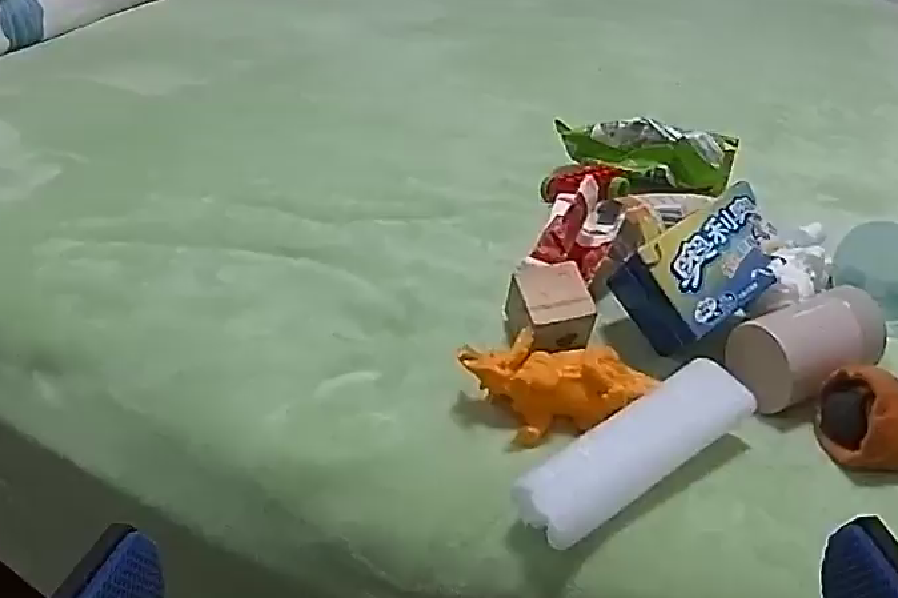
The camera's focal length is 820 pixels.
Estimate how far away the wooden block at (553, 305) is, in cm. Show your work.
Physical size ~ 4.5 cm
Opposite edges: (506, 305), (594, 305)
Size in the image = 594 - 506 = 88 px
Distance = focal length * physical size / size in the image = 820 * 4.5 / 88 = 41.9 cm
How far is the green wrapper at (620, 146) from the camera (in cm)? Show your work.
Physical size ~ 13.7 cm
Opposite edges: (558, 133), (730, 169)
Size in the image = sqrt((730 - 558)**2 + (169 - 133)**2) = 176 px
Distance = focal length * physical size / size in the image = 820 * 13.7 / 176 = 63.8 cm
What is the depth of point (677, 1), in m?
1.33
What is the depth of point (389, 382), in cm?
40.6
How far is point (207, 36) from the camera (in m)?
1.07
